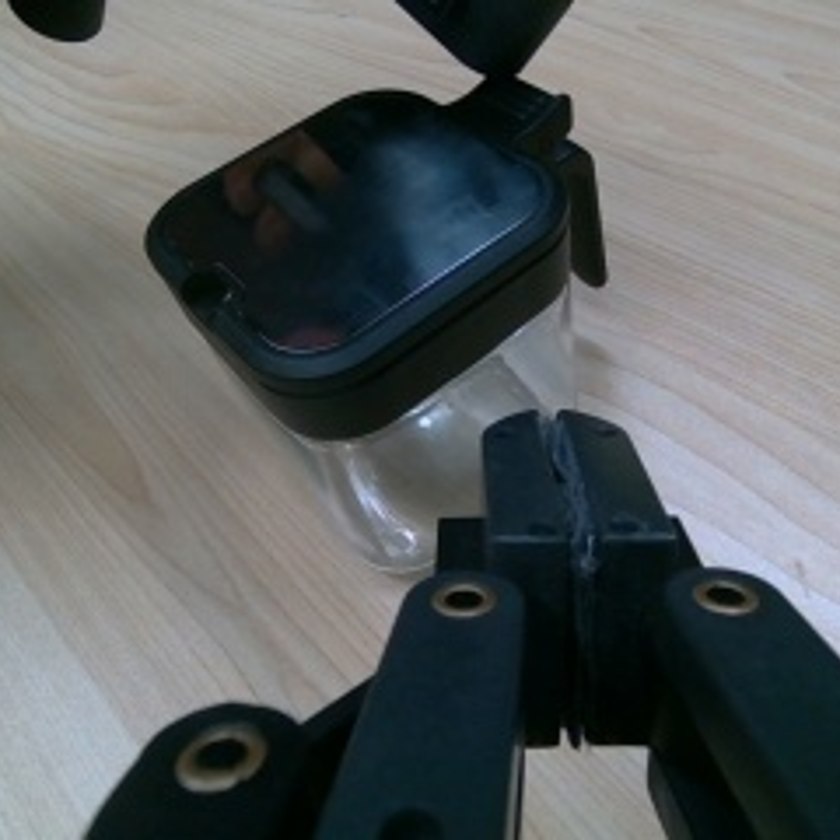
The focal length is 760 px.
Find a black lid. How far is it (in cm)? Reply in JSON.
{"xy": [358, 257], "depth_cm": 14.7}
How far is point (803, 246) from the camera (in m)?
0.26
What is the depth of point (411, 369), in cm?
14.0
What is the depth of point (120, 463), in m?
0.24
